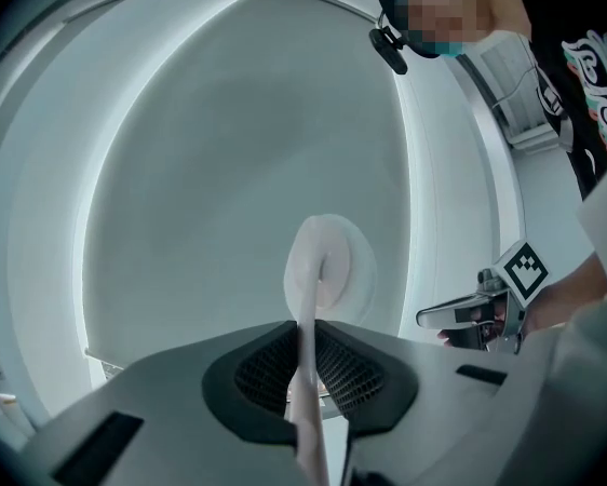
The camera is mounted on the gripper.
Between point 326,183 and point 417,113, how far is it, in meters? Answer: About 0.47 meters
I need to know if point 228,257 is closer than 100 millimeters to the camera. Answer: No
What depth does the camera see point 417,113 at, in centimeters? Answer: About 40 centimeters
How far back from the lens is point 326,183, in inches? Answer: About 13 inches
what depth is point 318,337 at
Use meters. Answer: About 0.10 meters
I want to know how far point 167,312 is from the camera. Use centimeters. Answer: About 23 centimeters
